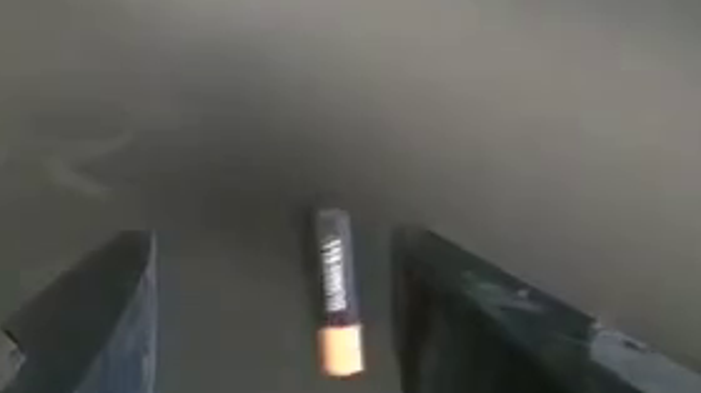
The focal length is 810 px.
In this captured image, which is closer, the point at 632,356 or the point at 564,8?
the point at 632,356

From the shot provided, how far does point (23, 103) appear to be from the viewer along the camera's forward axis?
0.717ft

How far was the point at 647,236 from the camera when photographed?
0.824 ft

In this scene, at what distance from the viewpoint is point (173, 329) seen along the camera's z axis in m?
0.23

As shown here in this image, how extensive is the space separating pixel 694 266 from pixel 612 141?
43mm

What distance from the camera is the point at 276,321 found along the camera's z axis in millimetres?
238

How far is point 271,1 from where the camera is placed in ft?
0.74

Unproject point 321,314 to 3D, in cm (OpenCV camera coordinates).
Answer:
(-0.9, 3.3, 23.9)

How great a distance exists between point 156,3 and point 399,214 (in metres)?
0.09

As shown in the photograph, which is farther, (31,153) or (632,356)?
(31,153)

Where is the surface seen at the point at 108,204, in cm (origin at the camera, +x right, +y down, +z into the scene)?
(-6.9, 0.2, 22.6)

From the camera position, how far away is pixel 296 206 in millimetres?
235

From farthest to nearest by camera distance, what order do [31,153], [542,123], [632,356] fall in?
[542,123]
[31,153]
[632,356]

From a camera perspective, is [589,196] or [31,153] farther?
[589,196]

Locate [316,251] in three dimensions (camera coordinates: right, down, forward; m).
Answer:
(-0.011, 0.015, 0.237)

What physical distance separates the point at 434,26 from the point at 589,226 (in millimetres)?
72

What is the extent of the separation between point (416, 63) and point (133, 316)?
15.8 cm

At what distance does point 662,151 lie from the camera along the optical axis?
24.9 cm

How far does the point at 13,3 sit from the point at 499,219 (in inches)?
5.92

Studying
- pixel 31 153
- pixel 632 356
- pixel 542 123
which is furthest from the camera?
pixel 542 123

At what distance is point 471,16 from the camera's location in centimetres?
23.5

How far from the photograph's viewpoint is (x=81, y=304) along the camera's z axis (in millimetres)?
78

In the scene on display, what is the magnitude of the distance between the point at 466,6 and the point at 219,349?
12.0 centimetres
